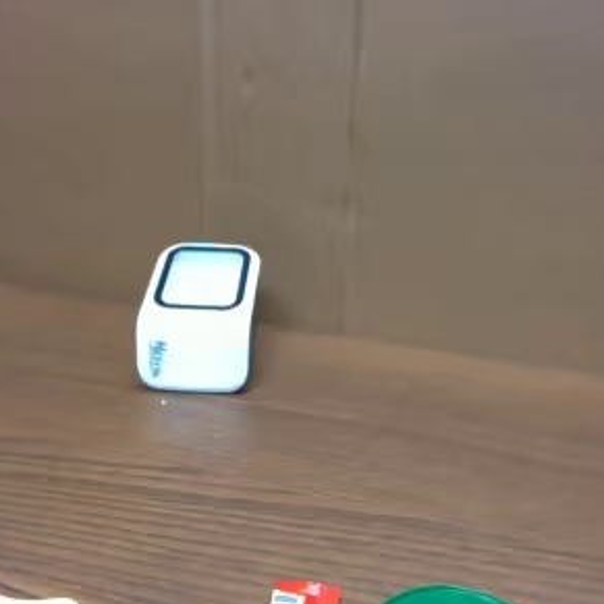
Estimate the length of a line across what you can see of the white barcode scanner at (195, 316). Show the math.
Real span ≈ 9.0 cm
Edge pixels: (140, 311), (252, 323)
Span in pixels = sqrt((252 - 140)^2 + (323 - 311)^2) = 113 px
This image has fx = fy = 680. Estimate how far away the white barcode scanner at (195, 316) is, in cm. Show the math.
Depth = focal length * real span / span in pixels = 680 * 9.0 / 113 = 54.2 cm
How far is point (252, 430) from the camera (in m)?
0.49
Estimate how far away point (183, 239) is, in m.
0.68
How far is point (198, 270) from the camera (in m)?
0.57
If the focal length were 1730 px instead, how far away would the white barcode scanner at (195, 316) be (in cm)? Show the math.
Depth = focal length * real span / span in pixels = 1730 * 9.0 / 113 = 137.8 cm
